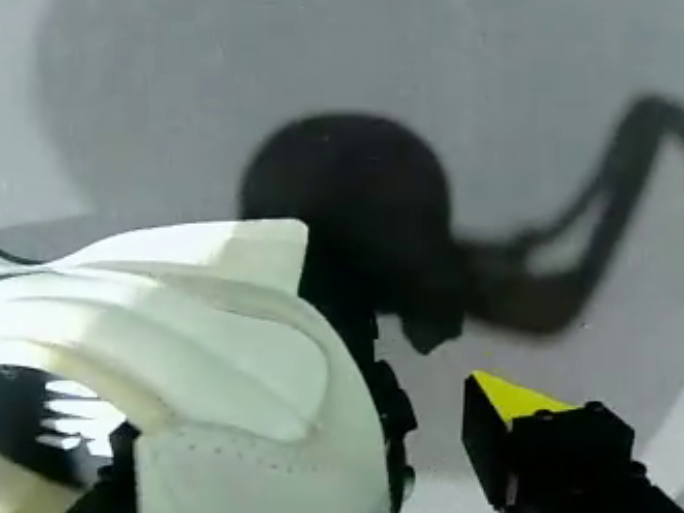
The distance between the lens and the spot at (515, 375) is 0.155 m.
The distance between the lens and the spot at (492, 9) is 0.129 m.
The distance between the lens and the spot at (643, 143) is 0.140 m.
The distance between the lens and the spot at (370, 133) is 0.137 m.
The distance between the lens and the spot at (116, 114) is 0.132 m.
